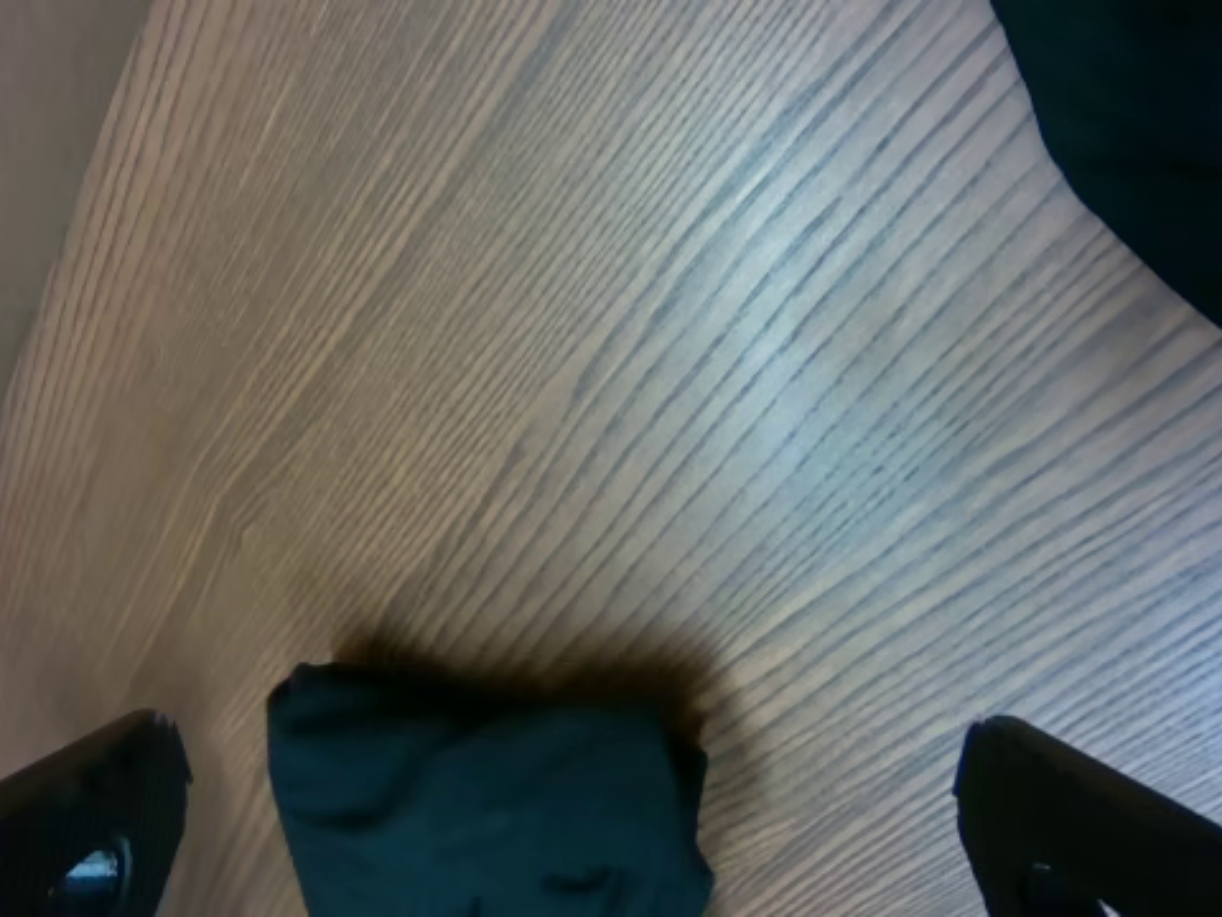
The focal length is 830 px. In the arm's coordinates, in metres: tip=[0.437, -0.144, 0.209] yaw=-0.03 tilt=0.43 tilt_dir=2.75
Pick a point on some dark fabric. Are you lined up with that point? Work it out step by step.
Dark fabric: at (479, 803)
Going straight down, the gripper lands at: (817, 398)
Offset right in the image ≈ -0.108 m
Offset up in the image ≈ -0.163 m
Image right, in the arm's axes = (cos(yaw), sin(yaw)) = (cos(-0.03), sin(-0.03)) = (1.000, -0.030)
Image up, in the arm's axes = (-sin(yaw), cos(yaw)) = (0.030, 1.000)
Move = offset right × image right + offset up × image up = -0.108 × (1.000, -0.030) + (-0.163) × (0.030, 1.000) = (-0.113, -0.160) m
Goal = tip + move = (0.437, -0.144) + (-0.113, -0.160) = (0.324, -0.304) m
Distance to move = √((-0.113)² + (-0.160)²) = 0.196 m
Lined up (within 0.02 m)? 0.196 ≥ 0.02, so no
